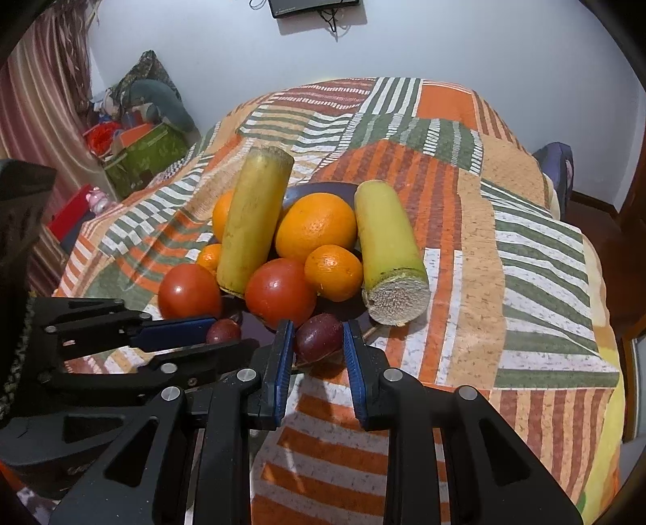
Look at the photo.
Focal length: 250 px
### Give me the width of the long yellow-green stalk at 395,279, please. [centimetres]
3.2cm

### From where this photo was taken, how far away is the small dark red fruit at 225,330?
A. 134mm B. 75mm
A

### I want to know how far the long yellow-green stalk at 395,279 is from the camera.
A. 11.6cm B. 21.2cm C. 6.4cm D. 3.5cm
A

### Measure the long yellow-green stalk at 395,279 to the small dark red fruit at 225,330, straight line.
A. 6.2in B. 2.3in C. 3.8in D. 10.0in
C

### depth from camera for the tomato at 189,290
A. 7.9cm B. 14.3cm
B

